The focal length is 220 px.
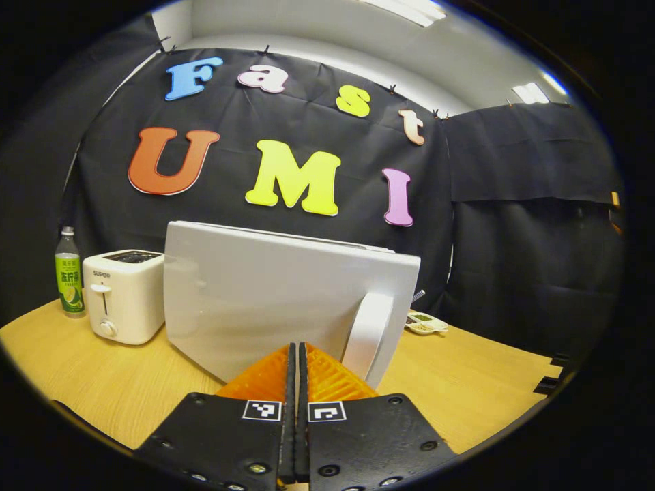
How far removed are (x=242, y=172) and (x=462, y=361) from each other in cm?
86.2

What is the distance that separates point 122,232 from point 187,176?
300mm

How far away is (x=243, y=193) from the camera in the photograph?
0.654 meters

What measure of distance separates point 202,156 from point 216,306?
0.637 meters

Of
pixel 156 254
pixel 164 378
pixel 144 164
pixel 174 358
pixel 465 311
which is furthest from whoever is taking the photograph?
pixel 465 311

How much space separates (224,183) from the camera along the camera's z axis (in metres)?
0.623

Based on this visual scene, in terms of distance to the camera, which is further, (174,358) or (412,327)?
(412,327)

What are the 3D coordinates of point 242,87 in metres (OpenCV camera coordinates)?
(-0.318, -0.735, 0.609)

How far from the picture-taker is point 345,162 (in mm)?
812

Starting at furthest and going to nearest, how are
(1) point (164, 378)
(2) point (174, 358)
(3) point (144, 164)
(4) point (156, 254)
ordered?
(3) point (144, 164), (4) point (156, 254), (2) point (174, 358), (1) point (164, 378)

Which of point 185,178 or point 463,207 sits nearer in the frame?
point 185,178

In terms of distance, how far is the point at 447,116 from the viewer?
112.9 centimetres

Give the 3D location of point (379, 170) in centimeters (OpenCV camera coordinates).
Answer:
(22.9, -36.3, 86.4)

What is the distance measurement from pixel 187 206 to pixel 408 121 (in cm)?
116.7

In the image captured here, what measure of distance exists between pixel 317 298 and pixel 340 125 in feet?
2.976

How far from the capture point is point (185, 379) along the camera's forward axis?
0.623ft

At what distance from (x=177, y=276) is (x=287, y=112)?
0.813 meters

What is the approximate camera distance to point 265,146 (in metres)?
0.681

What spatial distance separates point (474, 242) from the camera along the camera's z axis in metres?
0.936

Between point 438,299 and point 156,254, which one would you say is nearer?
point 156,254

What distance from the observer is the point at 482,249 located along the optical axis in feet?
2.971

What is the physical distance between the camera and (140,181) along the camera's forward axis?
0.472 meters

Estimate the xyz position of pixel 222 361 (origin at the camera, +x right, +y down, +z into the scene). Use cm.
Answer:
(-11.4, 14.9, 19.2)
